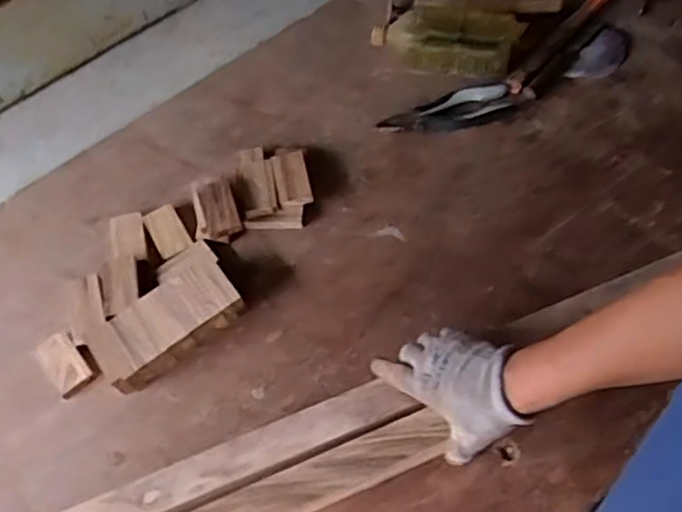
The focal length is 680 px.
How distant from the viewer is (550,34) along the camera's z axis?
1011 mm

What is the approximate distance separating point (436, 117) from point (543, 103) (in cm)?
15.0

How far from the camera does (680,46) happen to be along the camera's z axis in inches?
38.52

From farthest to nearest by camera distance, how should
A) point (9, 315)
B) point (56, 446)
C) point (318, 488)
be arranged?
point (9, 315)
point (56, 446)
point (318, 488)

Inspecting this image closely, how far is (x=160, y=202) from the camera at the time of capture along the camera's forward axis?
980mm

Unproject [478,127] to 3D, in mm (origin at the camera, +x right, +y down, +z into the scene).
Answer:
(194, -181, 956)

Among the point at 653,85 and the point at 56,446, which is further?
the point at 653,85

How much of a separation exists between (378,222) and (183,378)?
1.053 feet

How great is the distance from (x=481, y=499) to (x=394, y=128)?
507 mm

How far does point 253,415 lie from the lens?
800 millimetres

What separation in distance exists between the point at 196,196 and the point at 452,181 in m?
0.35

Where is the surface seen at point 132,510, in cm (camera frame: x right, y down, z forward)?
(-21.9, 26.8, 71.4)

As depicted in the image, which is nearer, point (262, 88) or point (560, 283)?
point (560, 283)

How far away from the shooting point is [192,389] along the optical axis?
82.3 cm

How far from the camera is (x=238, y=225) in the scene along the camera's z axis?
89.9 cm

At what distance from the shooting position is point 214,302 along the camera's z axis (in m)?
0.83

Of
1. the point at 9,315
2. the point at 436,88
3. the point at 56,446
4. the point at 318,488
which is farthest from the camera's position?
the point at 436,88

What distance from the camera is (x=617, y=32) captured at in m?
0.99

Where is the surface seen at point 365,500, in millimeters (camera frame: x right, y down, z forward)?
(27, 263, 731)

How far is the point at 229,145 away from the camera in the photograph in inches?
40.20

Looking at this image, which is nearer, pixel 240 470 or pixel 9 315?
pixel 240 470

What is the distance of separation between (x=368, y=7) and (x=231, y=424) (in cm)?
70.6

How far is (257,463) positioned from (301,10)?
208.6 centimetres
